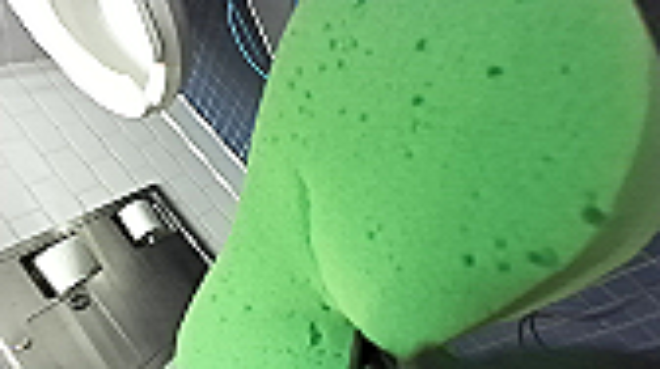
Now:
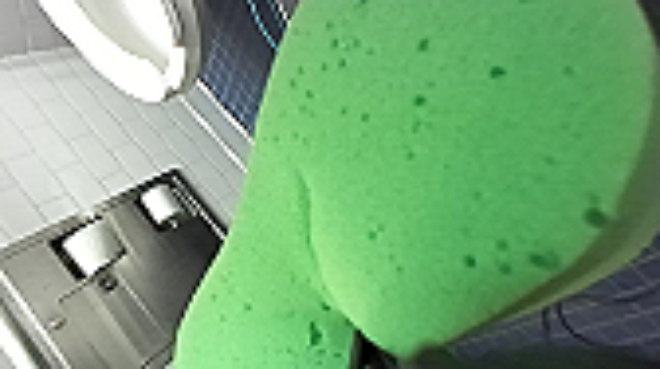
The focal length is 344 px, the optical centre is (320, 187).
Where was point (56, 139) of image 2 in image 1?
[32, 152]
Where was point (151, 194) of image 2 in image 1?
[128, 209]
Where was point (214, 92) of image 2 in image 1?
[196, 107]
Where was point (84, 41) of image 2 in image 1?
[63, 55]
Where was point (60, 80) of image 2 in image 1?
[39, 93]
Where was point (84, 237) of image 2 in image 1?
[57, 253]
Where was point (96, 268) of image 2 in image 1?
[67, 286]
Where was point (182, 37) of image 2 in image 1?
[162, 54]
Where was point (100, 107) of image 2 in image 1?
[79, 121]
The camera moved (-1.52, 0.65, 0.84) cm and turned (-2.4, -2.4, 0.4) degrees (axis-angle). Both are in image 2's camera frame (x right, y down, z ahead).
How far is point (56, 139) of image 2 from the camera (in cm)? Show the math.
Same point in image 1: (32, 152)
Lens distortion: small
Without the rotation = (32, 152) rotated by (2.4, 2.4, -0.4) degrees = (54, 141)
Parallax in x = 54 - 56 = -2 px, too small to triangulate
Depth by eye ≈ 100.3 cm
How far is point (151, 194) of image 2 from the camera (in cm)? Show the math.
Same point in image 1: (128, 209)
Lens distortion: small
Without the rotation = (128, 209) rotated by (2.4, 2.4, -0.4) degrees = (147, 195)
Parallax in x = 147 - 151 = -4 px, too small to triangulate
Depth by eye ≈ 99.5 cm
